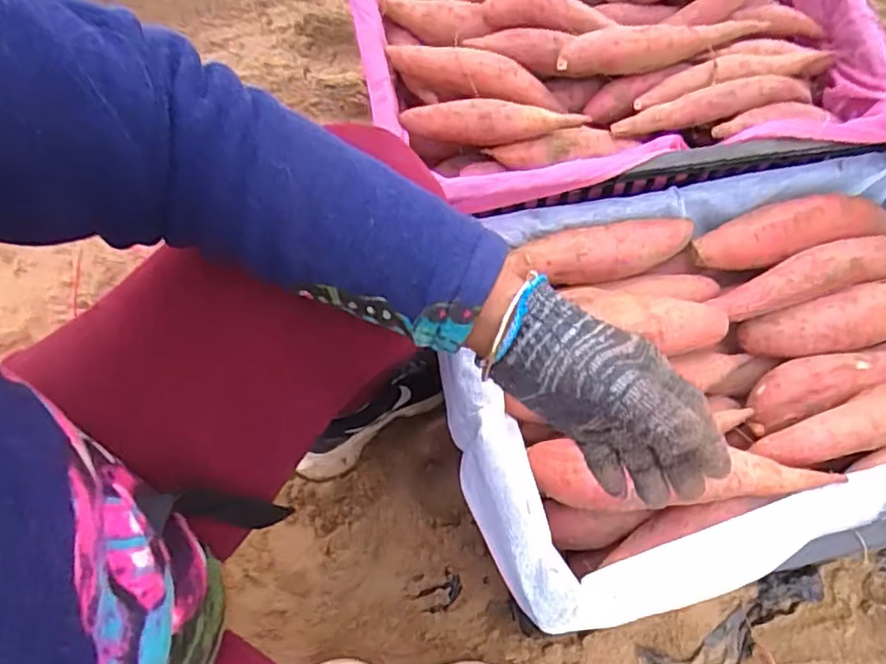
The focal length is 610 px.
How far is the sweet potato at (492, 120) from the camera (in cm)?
56.0
